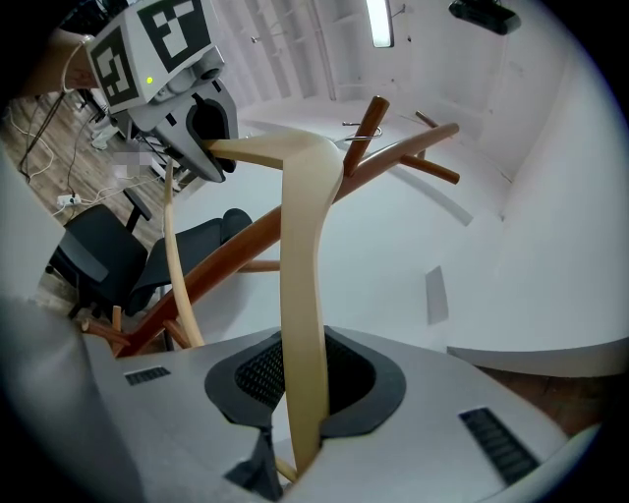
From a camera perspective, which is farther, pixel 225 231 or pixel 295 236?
pixel 225 231

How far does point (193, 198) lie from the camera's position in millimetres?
1454

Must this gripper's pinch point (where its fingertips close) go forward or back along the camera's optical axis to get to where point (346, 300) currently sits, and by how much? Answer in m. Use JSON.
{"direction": "forward", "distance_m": 0.531}

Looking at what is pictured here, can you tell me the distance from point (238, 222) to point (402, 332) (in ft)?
2.941

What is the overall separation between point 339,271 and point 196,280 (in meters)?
0.628

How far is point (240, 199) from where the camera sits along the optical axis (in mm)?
1156

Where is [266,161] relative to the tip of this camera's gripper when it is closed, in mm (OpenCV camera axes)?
(-33, -129, 5)

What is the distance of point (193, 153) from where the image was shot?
110 millimetres

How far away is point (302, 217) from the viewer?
9.4 cm

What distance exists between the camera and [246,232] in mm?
141

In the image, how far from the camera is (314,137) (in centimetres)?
10.8

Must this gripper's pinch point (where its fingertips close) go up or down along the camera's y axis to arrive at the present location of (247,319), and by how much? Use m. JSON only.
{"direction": "down", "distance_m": 0.305}

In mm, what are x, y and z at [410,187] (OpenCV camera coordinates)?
(634, -424, 839)

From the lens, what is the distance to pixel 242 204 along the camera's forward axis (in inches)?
43.92

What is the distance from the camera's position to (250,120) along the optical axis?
2470mm

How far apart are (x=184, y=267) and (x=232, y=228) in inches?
11.25

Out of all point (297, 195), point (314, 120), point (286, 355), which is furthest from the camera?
point (314, 120)

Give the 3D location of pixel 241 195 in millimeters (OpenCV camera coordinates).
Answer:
(-645, -496, 1187)

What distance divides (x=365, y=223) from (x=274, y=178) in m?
0.870

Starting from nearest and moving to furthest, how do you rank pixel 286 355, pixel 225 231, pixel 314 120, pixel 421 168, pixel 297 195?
pixel 286 355
pixel 297 195
pixel 421 168
pixel 225 231
pixel 314 120

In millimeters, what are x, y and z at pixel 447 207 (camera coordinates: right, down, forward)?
(825, -269, 718)

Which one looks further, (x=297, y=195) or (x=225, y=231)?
(x=225, y=231)

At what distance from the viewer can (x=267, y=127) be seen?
2.086 meters

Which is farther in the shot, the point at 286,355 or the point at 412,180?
the point at 412,180

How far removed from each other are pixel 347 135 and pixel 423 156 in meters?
1.377

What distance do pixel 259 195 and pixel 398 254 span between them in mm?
1060

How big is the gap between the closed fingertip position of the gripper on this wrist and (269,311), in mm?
670
